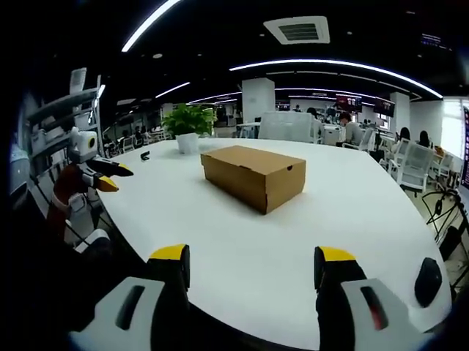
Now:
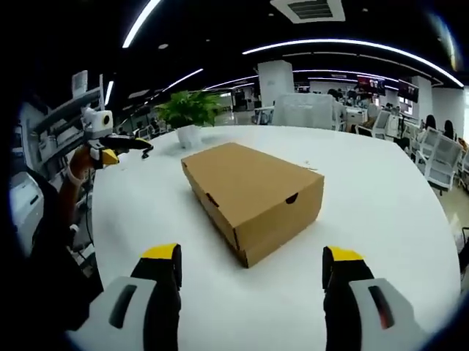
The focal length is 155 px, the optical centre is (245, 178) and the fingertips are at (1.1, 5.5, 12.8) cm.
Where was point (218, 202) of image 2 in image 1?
[248, 168]
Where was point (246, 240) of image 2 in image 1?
[269, 186]
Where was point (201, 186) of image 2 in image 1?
[232, 163]
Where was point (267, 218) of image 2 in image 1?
[279, 176]
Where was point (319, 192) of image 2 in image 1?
[303, 170]
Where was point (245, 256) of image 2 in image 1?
[266, 200]
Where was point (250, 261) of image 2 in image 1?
[268, 205]
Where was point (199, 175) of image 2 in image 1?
[225, 159]
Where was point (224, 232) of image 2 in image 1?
[245, 192]
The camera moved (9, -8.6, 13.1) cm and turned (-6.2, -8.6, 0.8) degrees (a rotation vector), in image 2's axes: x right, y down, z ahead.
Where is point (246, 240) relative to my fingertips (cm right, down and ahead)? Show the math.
In image 1: (269, 186)
Lens distortion: small
With the camera's turn undone = (269, 186) rotated by (6.2, 8.6, -0.8) degrees = (294, 169)
Parallax in y = 169 - 240 = -71 px
Pixels from centre = 169 - 178 = -9 px
Depth = (focal length × move down - pixels from centre × move ahead) / parallax = (155 × (-8.6) - (-9) × 13.1) / (-71) = (-1333 - (-117.9)) / (-71) = -1215.1 / (-71) = 17.1 cm
Right of the camera ≈ 0.1 cm
Down from the camera ≈ 7.2 cm
From the fingertips = (right, down, depth) - fingertips = (0.1, 7.2, 17.1) - (1.1, 5.5, 12.8) = (-1.0, 1.7, 4.3) cm
Is that point where the fingertips would close? no
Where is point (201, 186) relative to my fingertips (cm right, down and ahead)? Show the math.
In image 1: (232, 163)
Lens distortion: small
With the camera's turn undone = (232, 163) rotated by (6.2, 8.6, -0.8) degrees = (255, 146)
Parallax in x = 255 - 201 = 54 px
Pixels from centre = 255 - 245 = 10 px
Depth = (focal length × move right - pixels from centre × move ahead) / parallax = (155 × 9 - 10 × 13.1) / 54 = (1395 - 131) / 54 = 1264 / 54 = 23.4 cm
Right of the camera ≈ -6.8 cm
Down from the camera ≈ 1.3 cm
From the fingertips = (right, down, depth) - fingertips = (-6.8, 1.3, 23.4) - (1.1, 5.5, 12.8) = (-7.9, -4.2, 10.6) cm
Is that point where the fingertips would close? no
